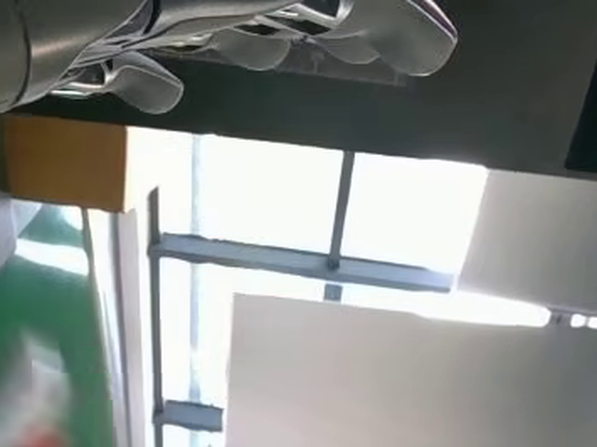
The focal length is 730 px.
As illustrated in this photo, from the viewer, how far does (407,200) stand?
2531mm

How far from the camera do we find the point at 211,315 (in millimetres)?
2844

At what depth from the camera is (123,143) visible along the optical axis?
0.529m

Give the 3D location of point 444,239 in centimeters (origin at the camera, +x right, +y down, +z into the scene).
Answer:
(51.2, 5.7, 259.0)

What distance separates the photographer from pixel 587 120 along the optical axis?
42.8 cm

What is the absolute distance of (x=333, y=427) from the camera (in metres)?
2.866

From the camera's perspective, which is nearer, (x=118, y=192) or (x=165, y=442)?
(x=118, y=192)

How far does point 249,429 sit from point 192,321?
1.634 ft

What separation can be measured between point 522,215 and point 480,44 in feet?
6.489

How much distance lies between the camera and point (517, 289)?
2440 mm

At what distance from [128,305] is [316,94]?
2.401 metres

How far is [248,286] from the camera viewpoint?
9.015ft

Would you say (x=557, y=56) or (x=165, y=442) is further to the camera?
(x=165, y=442)

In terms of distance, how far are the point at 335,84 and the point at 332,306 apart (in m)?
2.236

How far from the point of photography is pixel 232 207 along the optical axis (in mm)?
2650

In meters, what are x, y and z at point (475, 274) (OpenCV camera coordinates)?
(0.581, 0.171, 2.434)

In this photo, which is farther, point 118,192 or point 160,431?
point 160,431

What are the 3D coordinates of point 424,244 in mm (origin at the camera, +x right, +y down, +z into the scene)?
(445, 76, 2612)

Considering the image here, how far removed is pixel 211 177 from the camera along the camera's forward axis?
2.596 m

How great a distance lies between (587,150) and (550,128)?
27 millimetres

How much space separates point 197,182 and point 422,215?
80.9cm
